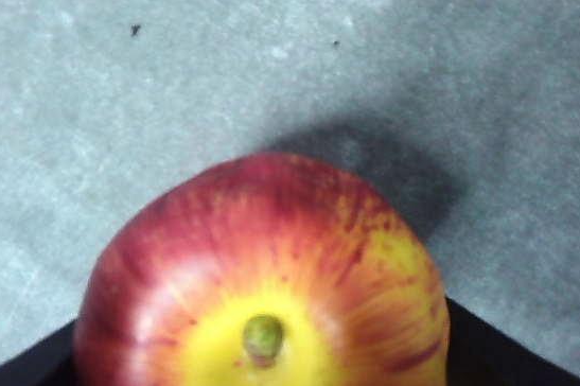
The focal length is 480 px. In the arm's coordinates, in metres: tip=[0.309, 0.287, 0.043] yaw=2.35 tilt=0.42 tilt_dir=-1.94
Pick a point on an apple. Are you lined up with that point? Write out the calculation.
Apple: at (265, 314)
Spot straight below the gripper: (277, 298)
Gap right in the image ~ 0.006 m (measured in the arm's xy plane; from this camera angle, the point appears left of the landing spot)
Gap up in the image ~ 0.009 m (measured in the arm's xy plane; from this camera angle, the point appears below the landing spot)
Image right, in the arm's axes = (cos(yaw), sin(yaw)) = (cos(2.35), sin(2.35)) = (-0.703, 0.711)
Image up, in the arm's axes = (-sin(yaw), cos(yaw)) = (-0.711, -0.703)
Move = gap right * image right + gap up * image up = 0.006 * (-0.703, 0.711) + 0.009 * (-0.711, -0.703) = (-0.011, -0.002) m
Goal = tip + move = (0.309, 0.287) + (-0.011, -0.002) = (0.298, 0.285) m
Distance to move = sqrt((-0.011)**2 + (-0.002)**2) = 0.011 m
Lined up (within 0.02 m)? 0.011 < 0.02, so yes
